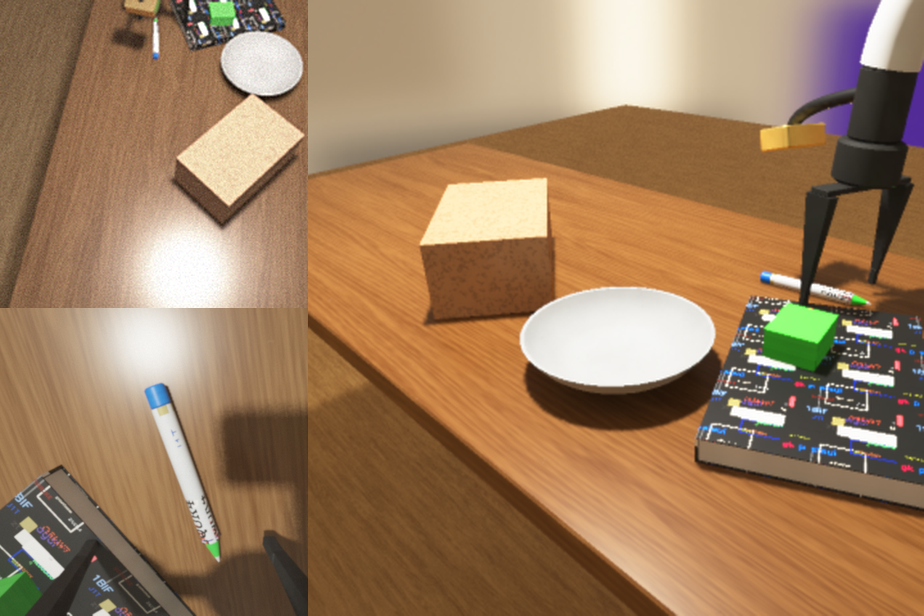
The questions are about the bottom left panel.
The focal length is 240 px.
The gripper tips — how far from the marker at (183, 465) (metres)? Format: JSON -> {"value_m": 0.051}
